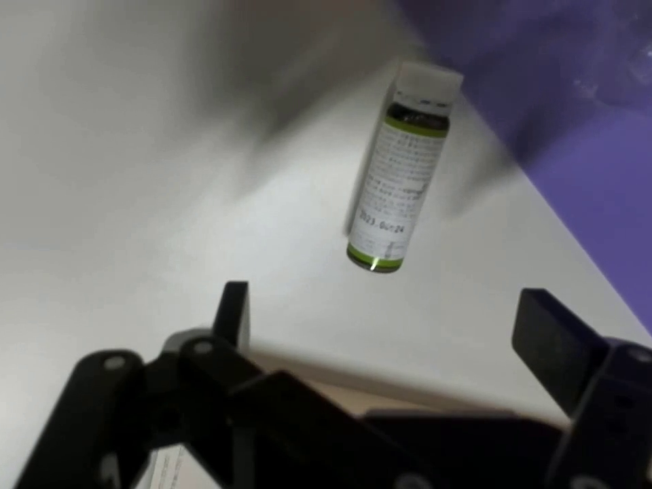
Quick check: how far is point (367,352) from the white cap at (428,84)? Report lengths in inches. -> 5
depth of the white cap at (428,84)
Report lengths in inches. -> 7
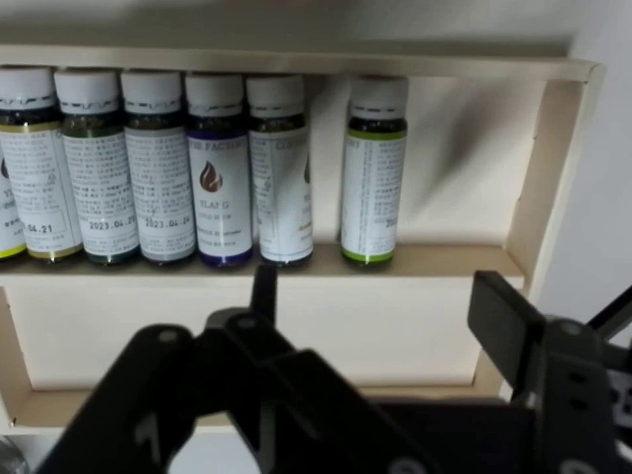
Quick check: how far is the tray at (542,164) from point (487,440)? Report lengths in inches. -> 6
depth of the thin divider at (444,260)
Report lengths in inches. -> 9
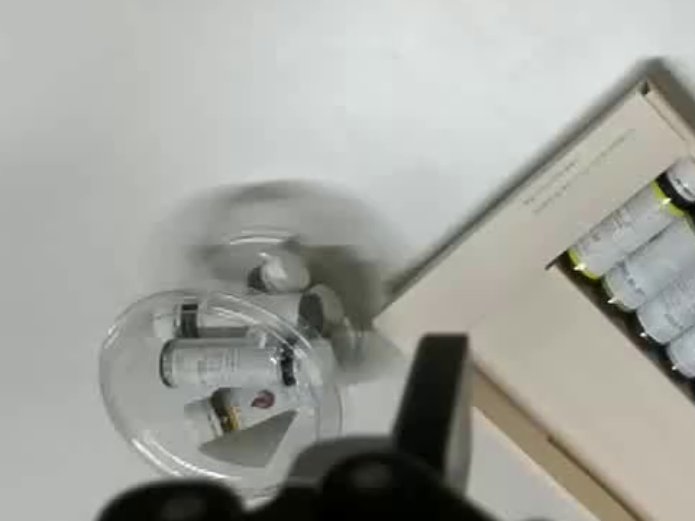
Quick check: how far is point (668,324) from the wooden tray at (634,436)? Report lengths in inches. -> 3
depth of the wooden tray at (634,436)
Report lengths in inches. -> 22
